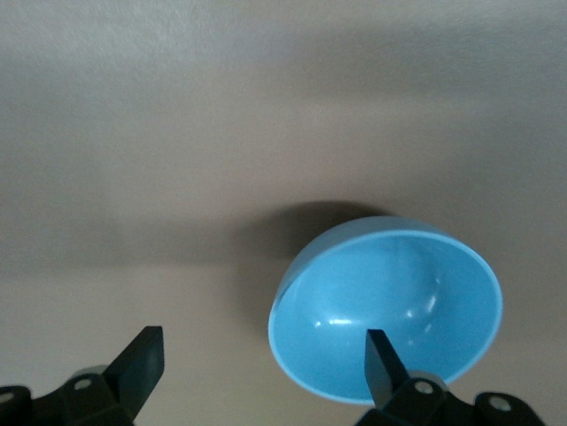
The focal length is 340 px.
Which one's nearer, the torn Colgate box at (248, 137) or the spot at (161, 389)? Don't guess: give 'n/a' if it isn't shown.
n/a
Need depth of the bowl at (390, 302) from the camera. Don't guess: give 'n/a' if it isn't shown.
24.3 cm.
